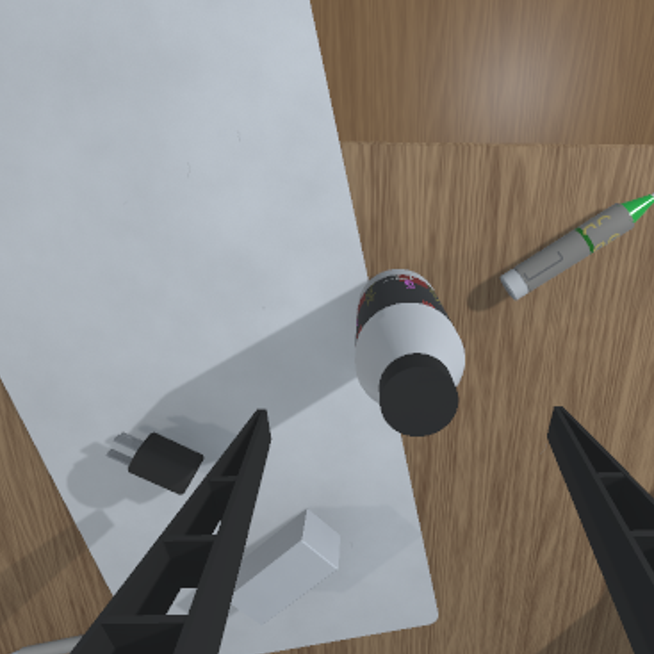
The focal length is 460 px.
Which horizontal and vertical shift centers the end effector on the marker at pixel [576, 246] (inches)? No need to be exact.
4 inches right; 0 inches up
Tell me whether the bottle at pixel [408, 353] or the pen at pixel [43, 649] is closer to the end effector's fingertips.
The bottle
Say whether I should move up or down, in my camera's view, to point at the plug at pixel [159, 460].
Down
